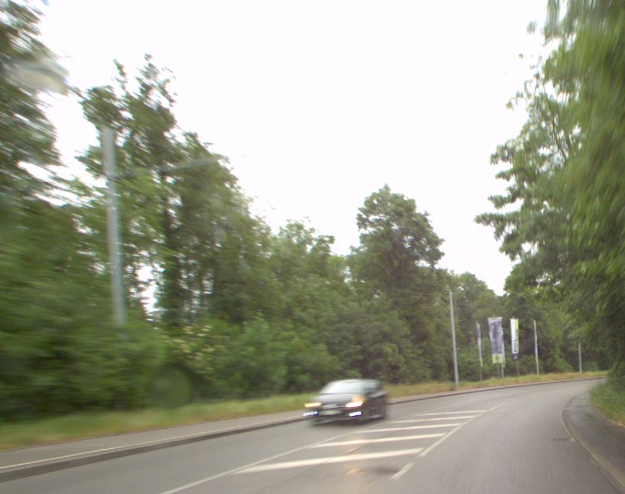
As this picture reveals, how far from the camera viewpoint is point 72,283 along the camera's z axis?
25248 mm

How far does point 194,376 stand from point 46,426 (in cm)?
1609

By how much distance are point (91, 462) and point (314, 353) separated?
25197 millimetres

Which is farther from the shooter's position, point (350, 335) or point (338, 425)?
point (350, 335)

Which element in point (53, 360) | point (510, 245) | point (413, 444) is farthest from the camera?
point (53, 360)

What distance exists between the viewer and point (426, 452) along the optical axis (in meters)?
10.6

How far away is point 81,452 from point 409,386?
31.5 m

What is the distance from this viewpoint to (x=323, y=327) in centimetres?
4142

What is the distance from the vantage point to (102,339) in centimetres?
2055

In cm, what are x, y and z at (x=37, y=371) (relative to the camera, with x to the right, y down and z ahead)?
(-748, 369, 1884)

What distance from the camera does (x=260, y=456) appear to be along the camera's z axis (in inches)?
429

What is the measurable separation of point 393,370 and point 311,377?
12.7 m

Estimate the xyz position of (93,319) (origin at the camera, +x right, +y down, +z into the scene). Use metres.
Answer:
(-6.76, 2.50, 21.30)

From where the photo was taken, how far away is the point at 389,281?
54.4 meters

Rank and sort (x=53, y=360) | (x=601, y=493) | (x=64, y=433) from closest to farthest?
(x=601, y=493) < (x=64, y=433) < (x=53, y=360)

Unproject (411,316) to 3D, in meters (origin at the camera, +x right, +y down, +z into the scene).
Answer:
(8.96, 5.92, 51.92)

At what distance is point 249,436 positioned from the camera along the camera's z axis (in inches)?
597

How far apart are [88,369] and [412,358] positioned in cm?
3515

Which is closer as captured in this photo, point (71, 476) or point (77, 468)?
point (71, 476)

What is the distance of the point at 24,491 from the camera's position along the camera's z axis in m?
8.74

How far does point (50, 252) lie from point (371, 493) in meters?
20.9

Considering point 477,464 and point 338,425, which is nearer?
point 477,464

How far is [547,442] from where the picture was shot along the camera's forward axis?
11179 mm
